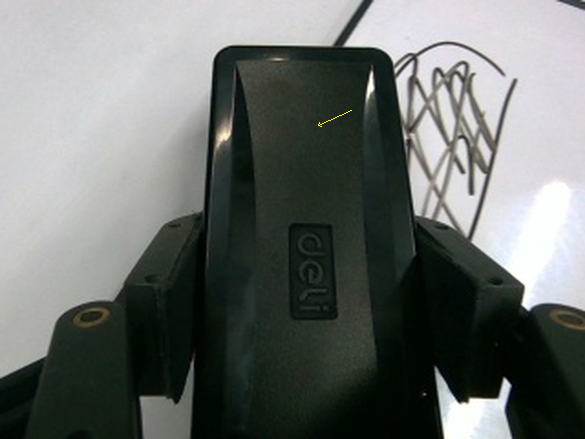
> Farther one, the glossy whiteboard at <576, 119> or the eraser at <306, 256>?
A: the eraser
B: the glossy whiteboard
B
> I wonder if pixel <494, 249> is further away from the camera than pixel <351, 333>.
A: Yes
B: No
A
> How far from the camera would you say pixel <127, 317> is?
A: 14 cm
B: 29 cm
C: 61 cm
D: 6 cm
D
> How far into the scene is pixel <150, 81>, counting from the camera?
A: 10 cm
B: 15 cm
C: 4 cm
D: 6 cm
B
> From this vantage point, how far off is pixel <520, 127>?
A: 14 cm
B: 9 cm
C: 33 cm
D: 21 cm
A
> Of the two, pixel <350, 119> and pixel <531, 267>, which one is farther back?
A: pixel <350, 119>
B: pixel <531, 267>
B
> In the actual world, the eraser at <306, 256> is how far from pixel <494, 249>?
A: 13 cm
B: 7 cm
B
